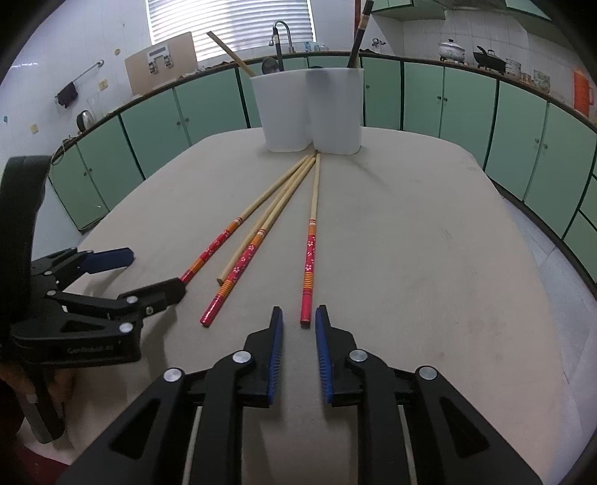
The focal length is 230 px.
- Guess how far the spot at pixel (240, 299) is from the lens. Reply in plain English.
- Looks like 13.9 cm.
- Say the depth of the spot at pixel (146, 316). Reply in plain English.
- Roughly 10.8 cm from the viewpoint.
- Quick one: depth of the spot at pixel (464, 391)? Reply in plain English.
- Around 7.7 cm.
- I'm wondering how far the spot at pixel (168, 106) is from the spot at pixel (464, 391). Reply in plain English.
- They're about 171.8 cm apart.
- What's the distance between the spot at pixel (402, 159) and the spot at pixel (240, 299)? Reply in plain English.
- 25.9 cm or so.
